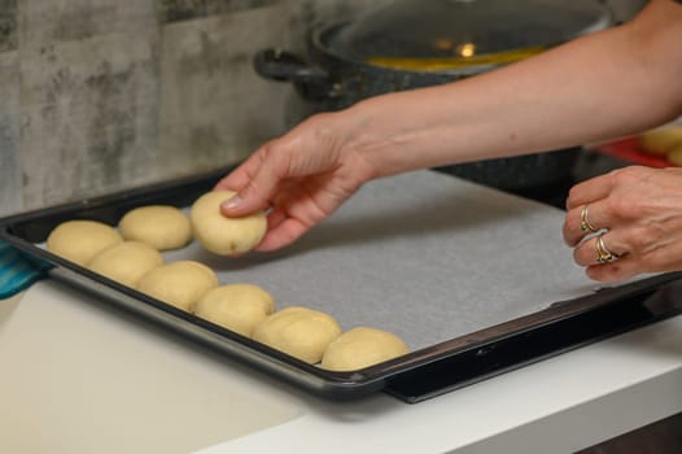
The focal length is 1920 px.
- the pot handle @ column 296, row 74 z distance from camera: 1.73 m.
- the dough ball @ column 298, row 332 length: 0.06 m.
